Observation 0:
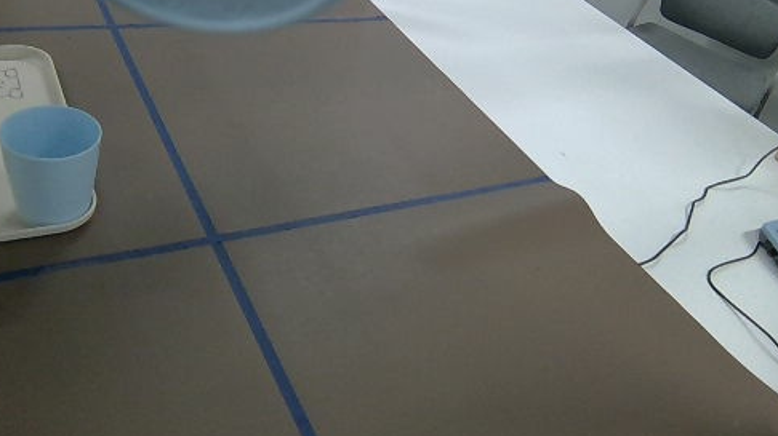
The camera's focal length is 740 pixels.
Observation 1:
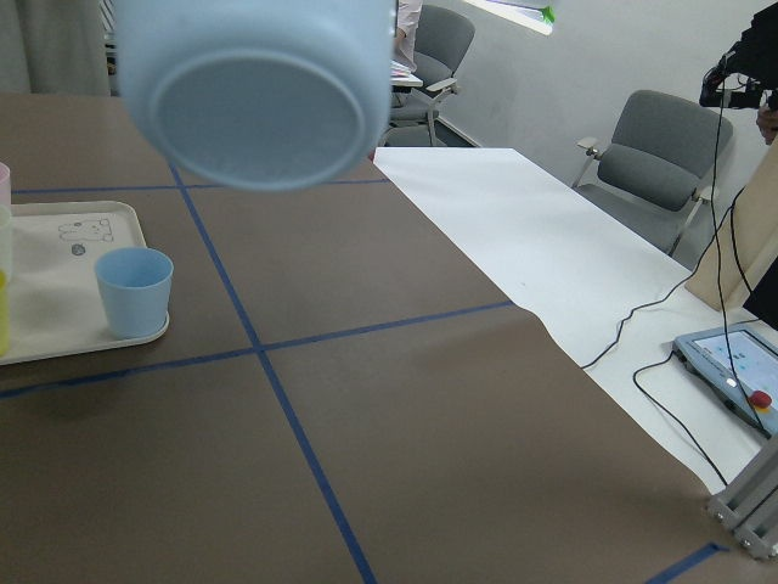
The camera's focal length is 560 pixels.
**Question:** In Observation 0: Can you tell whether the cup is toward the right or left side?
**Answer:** Left

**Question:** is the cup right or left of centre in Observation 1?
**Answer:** Left

